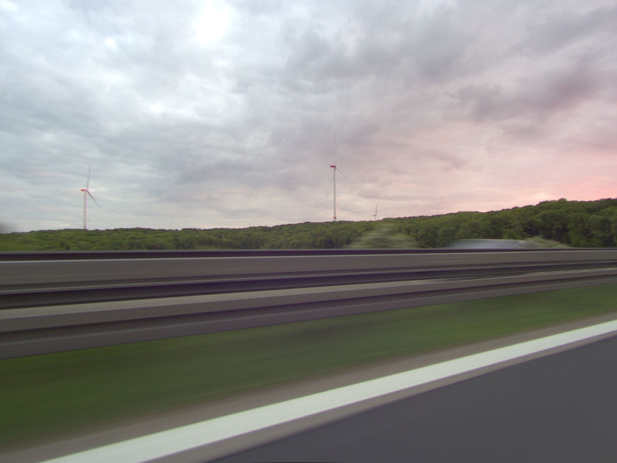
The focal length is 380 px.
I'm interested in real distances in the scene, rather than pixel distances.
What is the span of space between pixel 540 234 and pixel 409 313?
146 ft

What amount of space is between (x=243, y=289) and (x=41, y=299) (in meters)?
2.77

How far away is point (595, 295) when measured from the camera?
30.3 ft

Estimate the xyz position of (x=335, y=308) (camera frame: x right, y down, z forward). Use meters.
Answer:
(0.33, 0.89, 4.56)

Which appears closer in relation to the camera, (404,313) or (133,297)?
(133,297)

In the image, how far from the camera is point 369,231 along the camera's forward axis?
1199 inches

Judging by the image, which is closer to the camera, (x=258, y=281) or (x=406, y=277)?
(x=258, y=281)

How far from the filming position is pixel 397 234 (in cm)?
2926

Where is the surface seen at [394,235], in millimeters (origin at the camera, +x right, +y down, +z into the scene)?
(6875, 294, 30632)

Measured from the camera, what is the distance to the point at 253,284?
6359 millimetres

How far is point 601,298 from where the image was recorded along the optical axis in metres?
8.71

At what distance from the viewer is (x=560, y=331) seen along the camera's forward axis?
605 centimetres

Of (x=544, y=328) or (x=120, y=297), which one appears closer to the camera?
(x=120, y=297)

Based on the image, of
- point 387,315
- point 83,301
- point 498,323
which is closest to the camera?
point 83,301

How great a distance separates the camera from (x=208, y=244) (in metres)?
23.2

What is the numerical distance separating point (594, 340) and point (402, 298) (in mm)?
2983

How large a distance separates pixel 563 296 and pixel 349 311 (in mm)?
6294

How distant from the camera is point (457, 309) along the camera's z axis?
6582 mm

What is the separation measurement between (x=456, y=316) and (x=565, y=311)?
2.82 metres

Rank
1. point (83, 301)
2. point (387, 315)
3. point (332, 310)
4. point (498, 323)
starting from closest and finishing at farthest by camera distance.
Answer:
1. point (332, 310)
2. point (83, 301)
3. point (387, 315)
4. point (498, 323)

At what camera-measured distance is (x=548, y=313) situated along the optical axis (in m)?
7.05

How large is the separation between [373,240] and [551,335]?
78.4 feet

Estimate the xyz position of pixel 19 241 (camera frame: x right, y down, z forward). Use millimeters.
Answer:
(-14920, 498, 19194)
